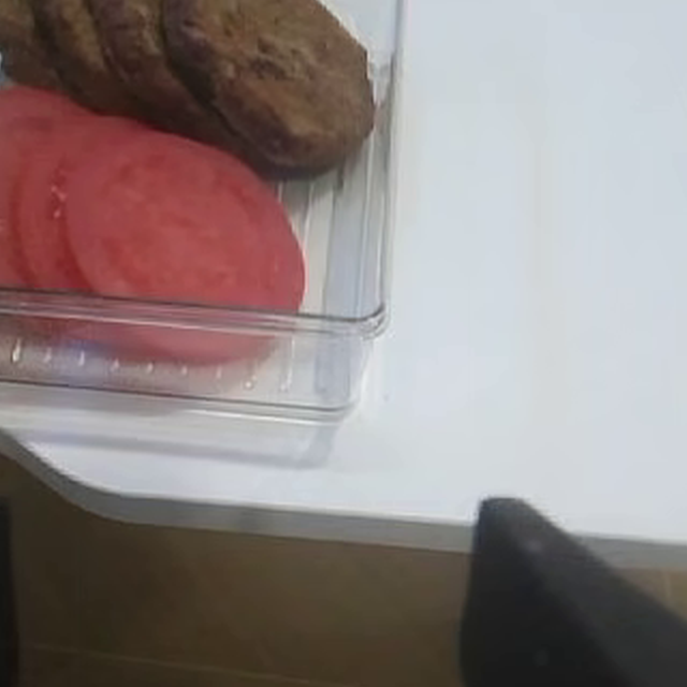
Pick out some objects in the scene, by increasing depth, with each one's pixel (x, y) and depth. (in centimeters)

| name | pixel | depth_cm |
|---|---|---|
| red tomato slice | [39, 230] | 30.6 |
| red tomato slice | [149, 215] | 32.0 |

